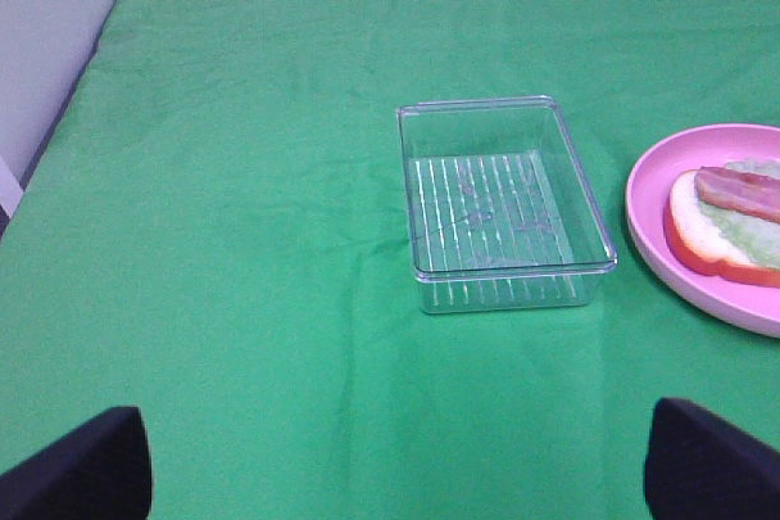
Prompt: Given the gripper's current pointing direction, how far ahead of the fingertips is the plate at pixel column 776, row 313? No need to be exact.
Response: 29 cm

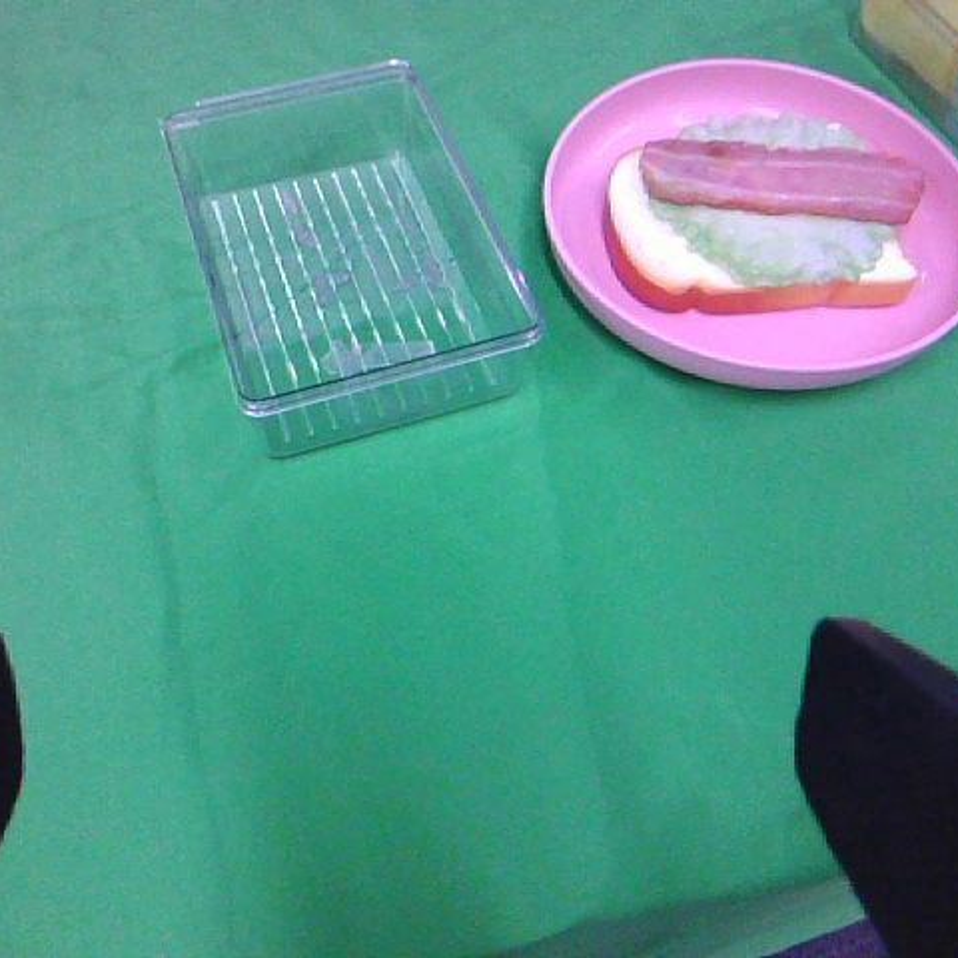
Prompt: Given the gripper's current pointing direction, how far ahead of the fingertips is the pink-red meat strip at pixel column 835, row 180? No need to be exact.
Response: 39 cm

